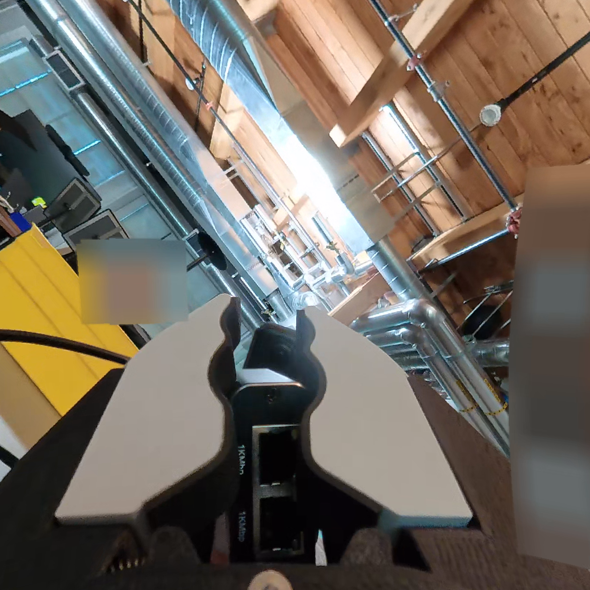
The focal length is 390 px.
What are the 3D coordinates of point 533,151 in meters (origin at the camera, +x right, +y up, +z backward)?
(1.509, 0.887, -2.660)

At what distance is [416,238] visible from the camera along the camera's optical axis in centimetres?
379.5

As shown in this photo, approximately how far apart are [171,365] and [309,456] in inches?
1.66

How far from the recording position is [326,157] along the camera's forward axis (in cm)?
297.6

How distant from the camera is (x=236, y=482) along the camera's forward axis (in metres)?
0.078

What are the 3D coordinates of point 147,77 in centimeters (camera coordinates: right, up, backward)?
(-183.2, 264.1, -499.5)

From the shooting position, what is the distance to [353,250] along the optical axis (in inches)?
124.99

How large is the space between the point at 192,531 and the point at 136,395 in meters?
0.031

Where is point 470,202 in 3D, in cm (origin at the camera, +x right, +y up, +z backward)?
(136.1, 70.0, -320.5)

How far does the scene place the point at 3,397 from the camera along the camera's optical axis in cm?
28.7

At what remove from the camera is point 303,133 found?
9.687 ft

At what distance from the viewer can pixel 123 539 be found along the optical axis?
0.056 m

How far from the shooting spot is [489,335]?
132.52 inches

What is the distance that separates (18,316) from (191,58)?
541.7 cm

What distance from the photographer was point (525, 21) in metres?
2.326
